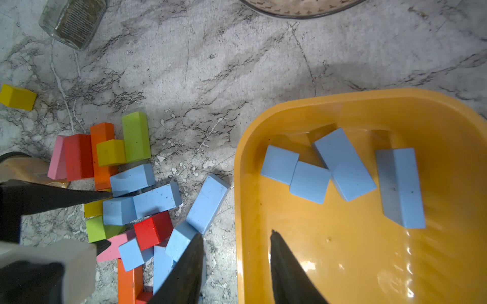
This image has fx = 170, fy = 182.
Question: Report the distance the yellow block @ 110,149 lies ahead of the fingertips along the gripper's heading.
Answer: It's 5.3 in.

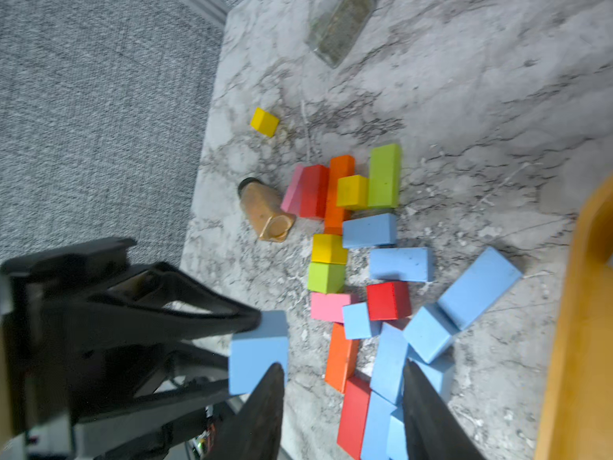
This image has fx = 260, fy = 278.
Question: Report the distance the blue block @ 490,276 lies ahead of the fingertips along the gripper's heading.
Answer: It's 4.0 in.

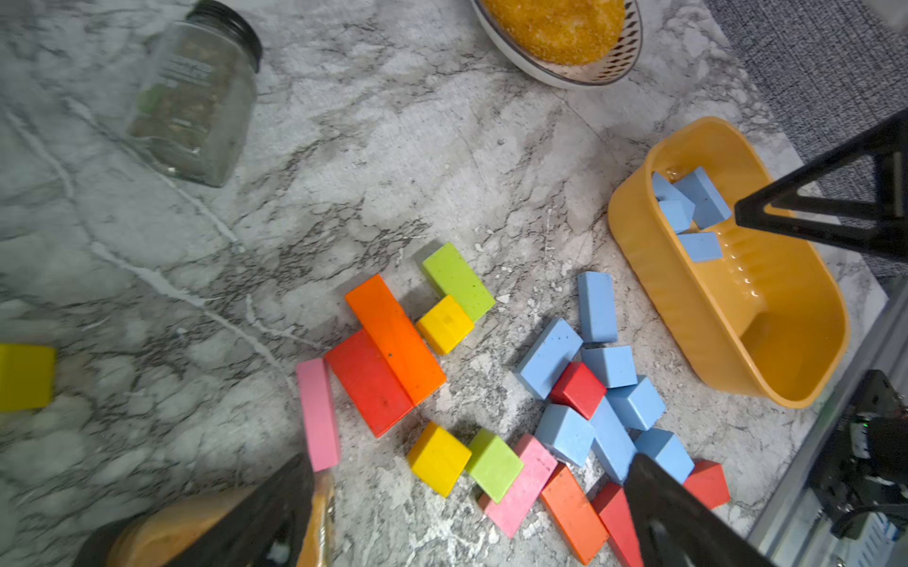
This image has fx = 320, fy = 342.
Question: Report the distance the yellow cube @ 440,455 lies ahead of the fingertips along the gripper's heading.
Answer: It's 2.8 in.

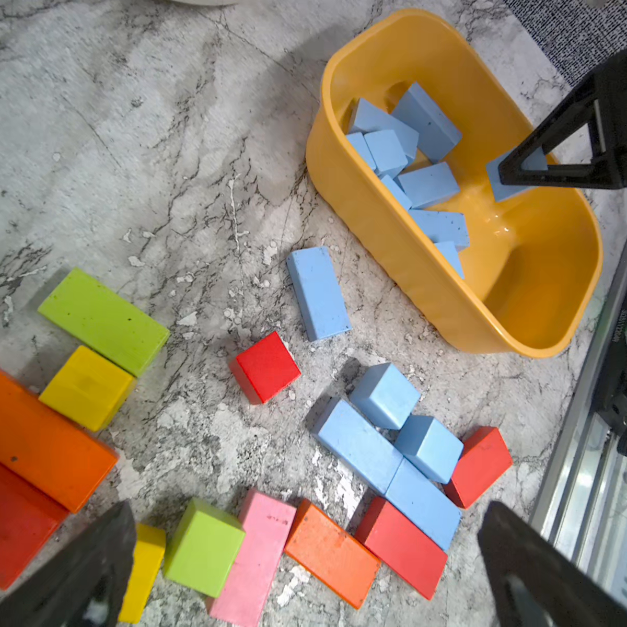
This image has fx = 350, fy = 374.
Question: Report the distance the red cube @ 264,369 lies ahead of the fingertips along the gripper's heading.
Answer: It's 4.1 in.

